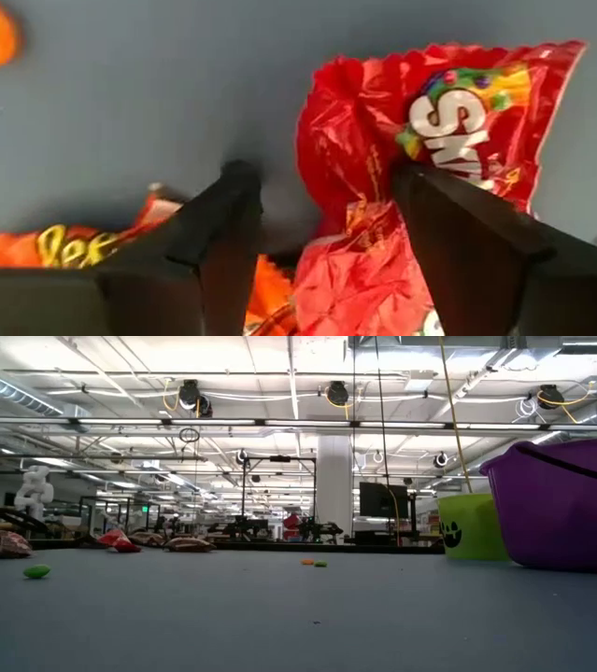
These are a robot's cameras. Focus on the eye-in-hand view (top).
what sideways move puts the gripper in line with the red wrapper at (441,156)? Looks like 2.2 centimetres to the right.
